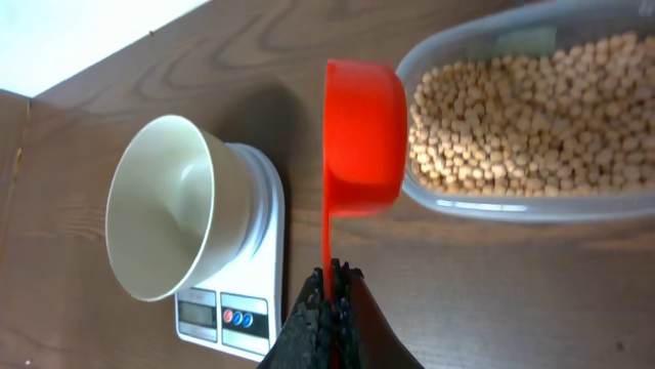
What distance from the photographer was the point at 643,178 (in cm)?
16.7

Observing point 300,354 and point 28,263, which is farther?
point 28,263

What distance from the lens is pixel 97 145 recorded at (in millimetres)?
608

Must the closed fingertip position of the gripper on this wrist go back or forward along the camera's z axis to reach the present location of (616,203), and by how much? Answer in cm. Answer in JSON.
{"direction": "forward", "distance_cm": 6.5}

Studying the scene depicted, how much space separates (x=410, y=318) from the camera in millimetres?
265

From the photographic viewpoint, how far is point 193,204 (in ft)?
1.22

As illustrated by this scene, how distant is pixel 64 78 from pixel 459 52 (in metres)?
0.86

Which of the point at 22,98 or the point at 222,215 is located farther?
the point at 22,98

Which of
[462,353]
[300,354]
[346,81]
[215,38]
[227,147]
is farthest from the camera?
[215,38]

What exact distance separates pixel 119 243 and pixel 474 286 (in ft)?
1.10

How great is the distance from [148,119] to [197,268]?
1.183 feet

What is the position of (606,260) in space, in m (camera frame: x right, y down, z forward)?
(0.179, 0.049, 0.208)

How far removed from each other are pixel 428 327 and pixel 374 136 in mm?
209

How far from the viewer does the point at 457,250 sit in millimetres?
255

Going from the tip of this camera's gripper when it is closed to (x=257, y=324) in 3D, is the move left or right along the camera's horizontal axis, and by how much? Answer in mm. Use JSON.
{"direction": "left", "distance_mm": 65}

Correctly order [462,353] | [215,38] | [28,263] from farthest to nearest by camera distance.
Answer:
[28,263]
[215,38]
[462,353]

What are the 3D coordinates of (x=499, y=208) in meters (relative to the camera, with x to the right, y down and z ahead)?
(0.096, 0.014, 0.181)

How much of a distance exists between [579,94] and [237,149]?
288mm

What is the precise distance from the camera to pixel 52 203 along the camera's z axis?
26.58 inches

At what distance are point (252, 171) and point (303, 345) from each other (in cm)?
27.5

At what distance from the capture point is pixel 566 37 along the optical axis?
19.3 cm

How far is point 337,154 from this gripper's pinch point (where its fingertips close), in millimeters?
45

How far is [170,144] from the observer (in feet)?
1.12

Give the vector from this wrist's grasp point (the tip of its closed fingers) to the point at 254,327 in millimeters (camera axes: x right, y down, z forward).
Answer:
(-68, 107, 229)

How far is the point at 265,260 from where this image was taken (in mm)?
324

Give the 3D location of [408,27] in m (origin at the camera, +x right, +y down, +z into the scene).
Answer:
(0.079, -0.145, 0.308)

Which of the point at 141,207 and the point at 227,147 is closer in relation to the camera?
the point at 227,147
